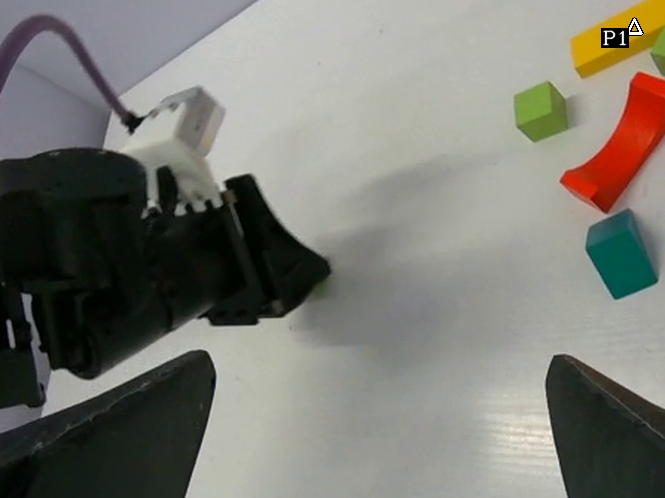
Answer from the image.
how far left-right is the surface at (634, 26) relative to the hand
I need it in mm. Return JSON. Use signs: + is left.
{"left_mm": -144}

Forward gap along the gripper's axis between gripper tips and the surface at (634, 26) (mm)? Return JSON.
{"estimate_mm": 265}

